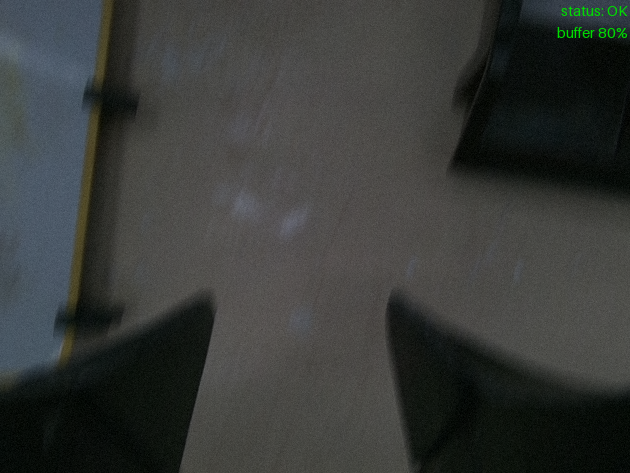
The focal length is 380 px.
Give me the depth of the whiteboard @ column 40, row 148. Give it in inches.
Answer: 9.4 in
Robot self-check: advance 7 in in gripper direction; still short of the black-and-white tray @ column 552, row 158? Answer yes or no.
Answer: no
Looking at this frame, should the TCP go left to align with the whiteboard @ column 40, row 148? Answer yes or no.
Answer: yes
